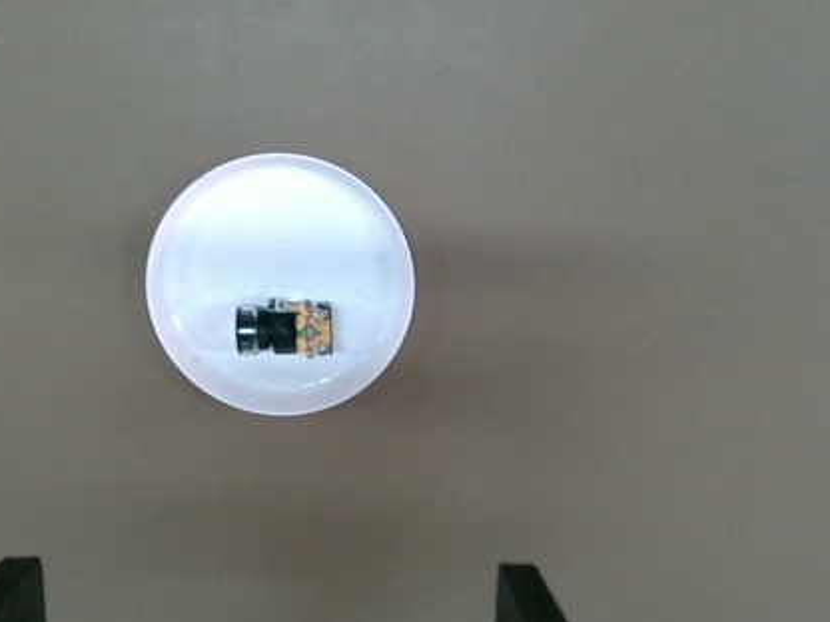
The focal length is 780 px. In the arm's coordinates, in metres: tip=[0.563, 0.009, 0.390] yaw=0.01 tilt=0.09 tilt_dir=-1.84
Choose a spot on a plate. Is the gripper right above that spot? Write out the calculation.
Plate: at (280, 230)
Going straight down, the gripper lands at: (320, 276)
Gap right in the image ~ -0.027 m
Gap up in the image ~ 0.033 m
Image right, in the arm's axes = (cos(yaw), sin(yaw)) = (cos(0.01), sin(0.01)) = (1.000, 0.010)
Image up, in the arm's axes = (-sin(yaw), cos(yaw)) = (-0.010, 1.000)
Move = gap right * image right + gap up * image up = -0.027 * (1.000, 0.010) + 0.033 * (-0.010, 1.000) = (-0.027, 0.033) m
Target = tip + move = (0.563, 0.009) + (-0.027, 0.033) = (0.536, 0.042) m
Length of the move = sqrt((-0.027)**2 + 0.033**2) = 0.043 m
Lined up (within 0.02 m)? 0.043 >= 0.02, so no
